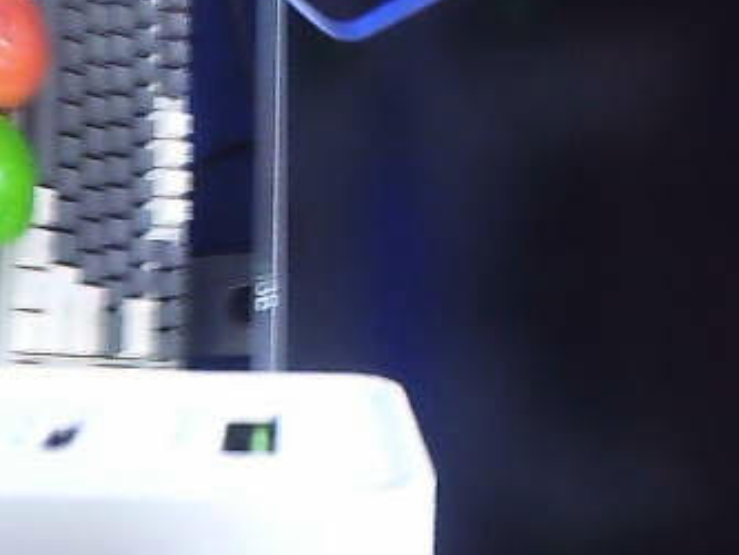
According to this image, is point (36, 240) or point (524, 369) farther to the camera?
point (36, 240)

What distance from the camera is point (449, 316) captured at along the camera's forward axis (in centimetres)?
45.2

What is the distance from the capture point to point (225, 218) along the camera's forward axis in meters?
0.66

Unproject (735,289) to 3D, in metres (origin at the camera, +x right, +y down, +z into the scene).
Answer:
(0.134, 0.004, 0.392)

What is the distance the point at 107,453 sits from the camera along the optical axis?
0.07 m

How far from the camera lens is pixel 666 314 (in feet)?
1.32

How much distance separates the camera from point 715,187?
40.0 centimetres

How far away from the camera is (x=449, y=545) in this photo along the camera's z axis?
43.9 cm

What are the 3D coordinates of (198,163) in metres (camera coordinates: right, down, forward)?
(-0.115, -0.078, 0.674)

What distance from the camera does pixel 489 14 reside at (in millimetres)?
452

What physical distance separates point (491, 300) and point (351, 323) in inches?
2.76

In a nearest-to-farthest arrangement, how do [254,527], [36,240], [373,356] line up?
1. [254,527]
2. [373,356]
3. [36,240]

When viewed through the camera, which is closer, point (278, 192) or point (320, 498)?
point (320, 498)

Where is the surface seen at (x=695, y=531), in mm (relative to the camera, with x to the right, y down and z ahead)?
(119, 94, 390)

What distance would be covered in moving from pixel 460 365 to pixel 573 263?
66mm

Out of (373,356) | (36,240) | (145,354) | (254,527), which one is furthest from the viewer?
(145,354)

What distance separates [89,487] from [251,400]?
0.02 m

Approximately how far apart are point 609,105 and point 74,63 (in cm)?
30.7

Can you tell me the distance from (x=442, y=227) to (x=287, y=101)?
0.11 m

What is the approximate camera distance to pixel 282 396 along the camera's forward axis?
8.9 centimetres

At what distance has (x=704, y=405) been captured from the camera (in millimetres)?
393

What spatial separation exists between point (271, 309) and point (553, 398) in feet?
0.49

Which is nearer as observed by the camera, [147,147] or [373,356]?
[373,356]
